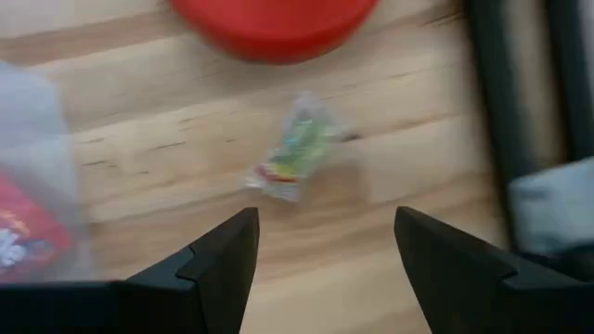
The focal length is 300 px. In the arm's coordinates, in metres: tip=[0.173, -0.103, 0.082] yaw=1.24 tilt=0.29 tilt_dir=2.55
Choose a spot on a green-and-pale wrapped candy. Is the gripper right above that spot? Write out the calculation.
Green-and-pale wrapped candy: pixel (295, 149)
Going straight down, the gripper lands at: (306, 185)
Offset right in the picture ≈ -0.007 m
Offset up in the picture ≈ 0.024 m
Picture right, in the arm's axes = (cos(yaw), sin(yaw)) = (cos(1.24), sin(1.24)) = (0.325, 0.946)
Picture up, in the arm's axes = (-sin(yaw), cos(yaw)) = (-0.946, 0.325)
Move = offset right × picture right + offset up × picture up = -0.007 × (0.325, 0.946) + 0.024 × (-0.946, 0.325) = (-0.025, 0.001) m
Target = tip + move = (0.173, -0.103) + (-0.025, 0.001) = (0.148, -0.102) m
Distance to move = √((-0.025)² + 0.001²) = 0.025 m
Lined up (within 0.02 m)? 0.025 ≥ 0.02, so no
